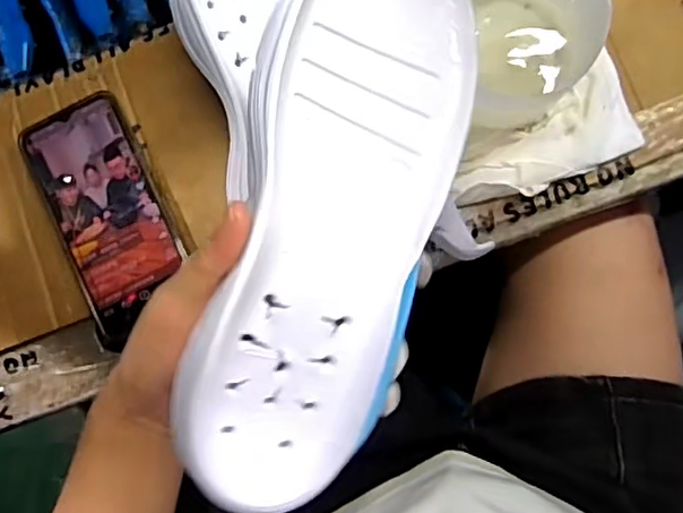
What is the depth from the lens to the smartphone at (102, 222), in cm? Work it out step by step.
Edge pixels: (33, 124), (124, 346)
Physical size across the view ≈ 17.0 cm
Size in the image = √((124 − 33)² + (346 − 124)²) = 240 px
Focal length ≈ 640 px
Distance = focal length × physical size ÷ size in the image = 640 × 17.0 ÷ 240 = 45.3 cm
